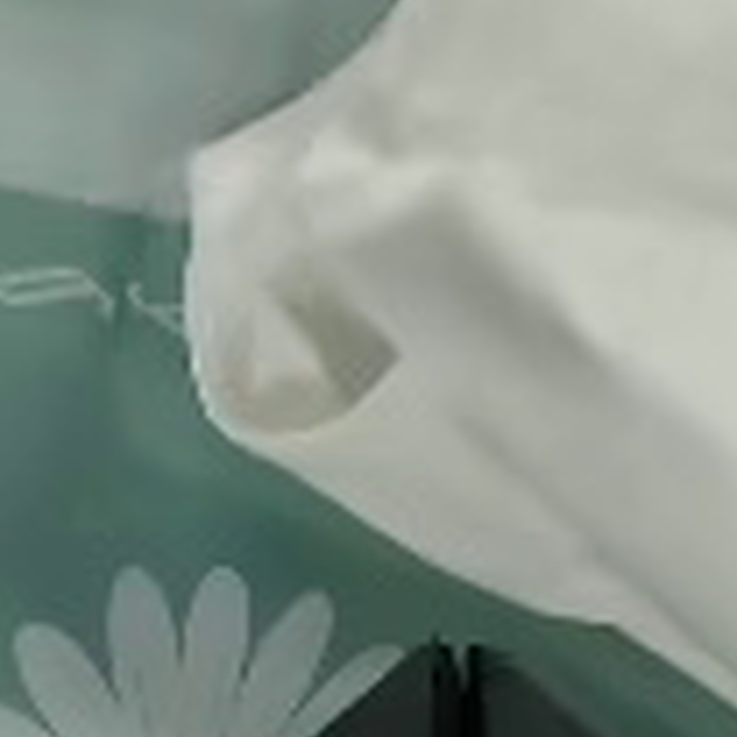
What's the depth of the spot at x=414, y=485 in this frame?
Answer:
37.3 centimetres.
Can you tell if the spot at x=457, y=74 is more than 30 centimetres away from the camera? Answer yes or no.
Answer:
Yes.
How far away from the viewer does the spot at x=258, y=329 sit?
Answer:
36.4 centimetres.
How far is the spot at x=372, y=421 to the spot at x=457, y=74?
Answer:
8.0 centimetres.
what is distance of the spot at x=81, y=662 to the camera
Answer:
34.2 centimetres.
